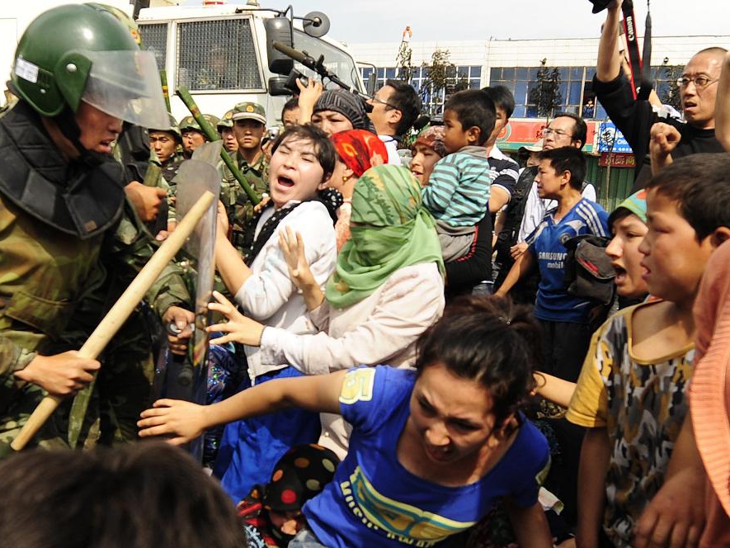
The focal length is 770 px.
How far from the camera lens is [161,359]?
2.72m

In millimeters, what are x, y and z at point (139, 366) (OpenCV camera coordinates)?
(-862, 355, 2928)

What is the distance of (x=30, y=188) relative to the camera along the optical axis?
2.24 meters

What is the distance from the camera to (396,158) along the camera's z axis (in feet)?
15.4

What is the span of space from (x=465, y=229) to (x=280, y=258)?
1.52m

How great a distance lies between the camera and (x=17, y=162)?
7.36ft

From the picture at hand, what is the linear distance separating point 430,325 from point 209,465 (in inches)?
55.5

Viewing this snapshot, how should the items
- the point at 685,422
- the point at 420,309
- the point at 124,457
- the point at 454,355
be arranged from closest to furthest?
the point at 124,457, the point at 685,422, the point at 454,355, the point at 420,309

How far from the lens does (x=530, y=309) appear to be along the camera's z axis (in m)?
2.51

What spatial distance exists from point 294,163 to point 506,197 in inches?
101

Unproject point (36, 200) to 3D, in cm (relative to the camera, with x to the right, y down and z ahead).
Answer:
(-96, -22, 224)

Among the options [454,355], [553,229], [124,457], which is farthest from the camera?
[553,229]

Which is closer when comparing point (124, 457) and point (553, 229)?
point (124, 457)

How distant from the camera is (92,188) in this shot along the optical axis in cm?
250

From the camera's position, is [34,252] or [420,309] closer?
[34,252]

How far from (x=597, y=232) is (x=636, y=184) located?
0.91m

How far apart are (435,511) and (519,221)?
15.5ft

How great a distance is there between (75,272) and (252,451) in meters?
0.93

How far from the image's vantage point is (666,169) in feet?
6.60

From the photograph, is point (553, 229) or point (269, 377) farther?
point (553, 229)

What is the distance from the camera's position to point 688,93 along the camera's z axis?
3335 mm

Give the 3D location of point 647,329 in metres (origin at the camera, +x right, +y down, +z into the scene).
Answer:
(0.74, 0.15, 2.04)

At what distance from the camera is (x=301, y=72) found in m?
7.92
